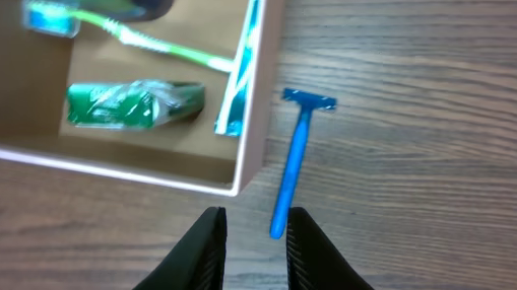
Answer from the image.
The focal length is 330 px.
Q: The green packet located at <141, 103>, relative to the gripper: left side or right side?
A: left
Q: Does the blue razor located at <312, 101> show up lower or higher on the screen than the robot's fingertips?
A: higher
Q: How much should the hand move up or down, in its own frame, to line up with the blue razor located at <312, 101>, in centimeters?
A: down by 3.4 cm
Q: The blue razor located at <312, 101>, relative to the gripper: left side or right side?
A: right
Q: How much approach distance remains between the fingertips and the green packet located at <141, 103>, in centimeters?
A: 10.4 cm
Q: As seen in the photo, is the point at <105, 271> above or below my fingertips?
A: below
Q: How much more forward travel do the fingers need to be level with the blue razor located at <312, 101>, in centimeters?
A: 16.7 cm
